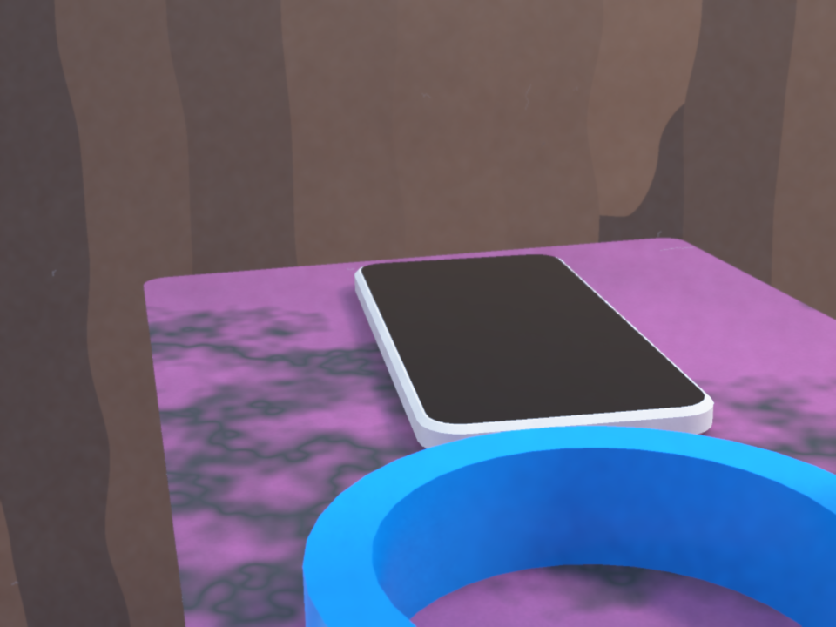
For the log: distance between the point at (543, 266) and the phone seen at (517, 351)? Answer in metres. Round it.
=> ~0.09 metres
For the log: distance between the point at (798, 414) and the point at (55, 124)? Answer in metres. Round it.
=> ~0.34 metres
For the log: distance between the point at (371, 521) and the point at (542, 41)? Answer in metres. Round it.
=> ~0.39 metres
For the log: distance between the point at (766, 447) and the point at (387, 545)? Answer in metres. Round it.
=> ~0.12 metres
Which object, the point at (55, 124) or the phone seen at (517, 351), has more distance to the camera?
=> the point at (55, 124)
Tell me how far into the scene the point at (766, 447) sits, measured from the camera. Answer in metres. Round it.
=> ~0.28 metres
